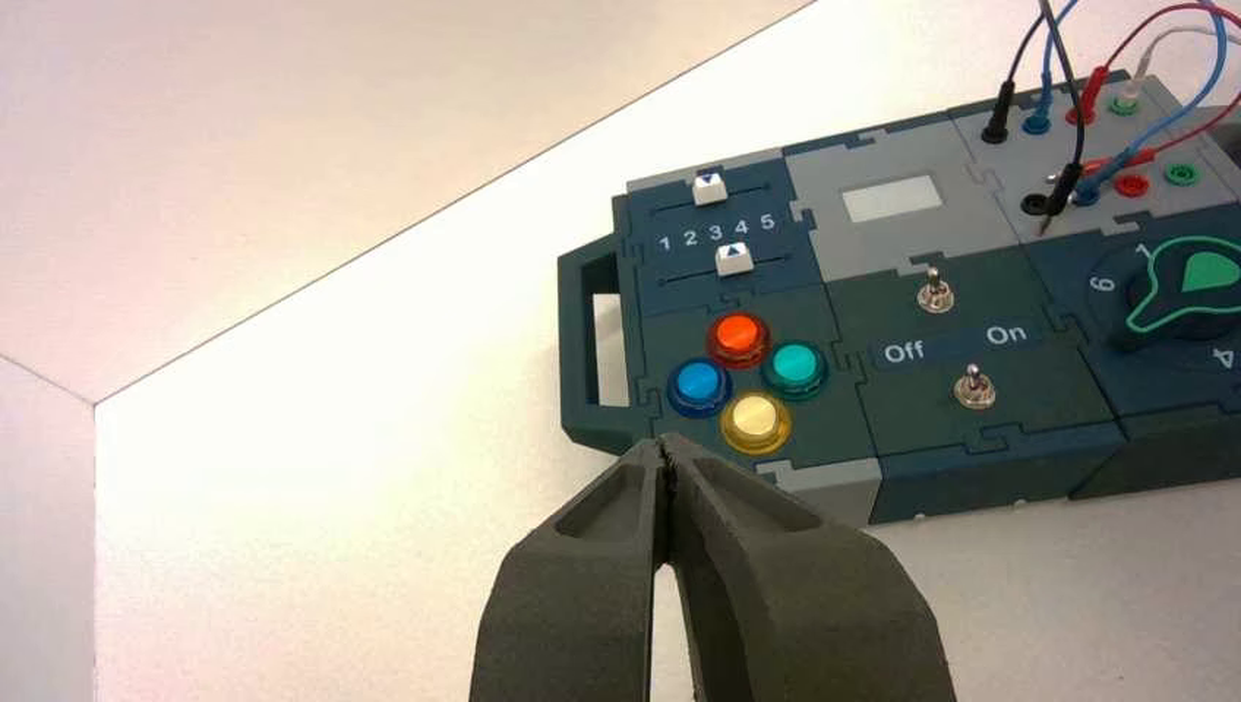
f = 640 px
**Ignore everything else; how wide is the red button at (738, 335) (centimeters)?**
3.0 cm or so.

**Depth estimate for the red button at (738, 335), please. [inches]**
About 12.7 in.

